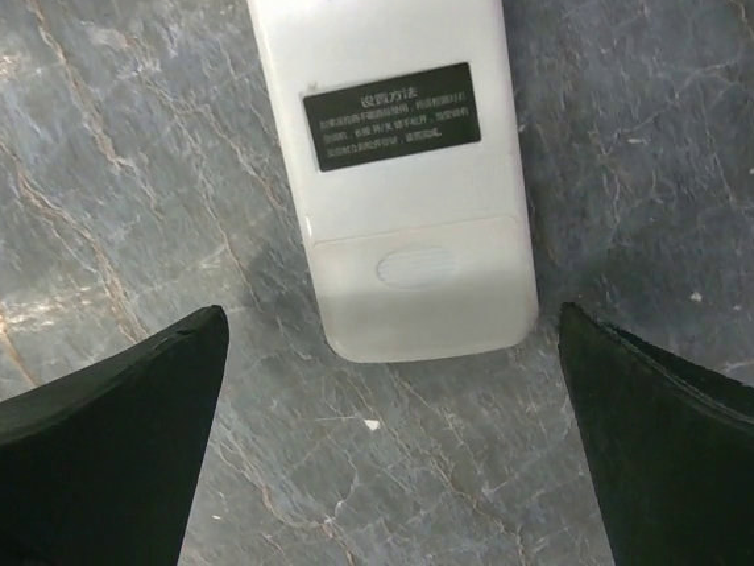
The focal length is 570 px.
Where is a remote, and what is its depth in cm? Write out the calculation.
Pixel: (373, 5)
Edges: (282, 153), (514, 121)
Size in pixels = √((514 − 282)² + (153 − 121)²) = 234 px
True size ≈ 5.2 cm
Depth = focal length × true size / size in pixels = 570 × 5.2 / 234 = 12.7 cm
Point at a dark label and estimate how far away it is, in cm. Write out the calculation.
Pixel: (401, 116)
Edges: (311, 134), (474, 101)
Size in pixels = √((474 − 311)² + (134 − 101)²) = 166 px
True size ≈ 3.6 cm
Depth = focal length × true size / size in pixels = 570 × 3.6 / 166 = 12.4 cm
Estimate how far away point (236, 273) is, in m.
0.16
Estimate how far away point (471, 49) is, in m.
0.12
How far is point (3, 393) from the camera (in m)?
0.18
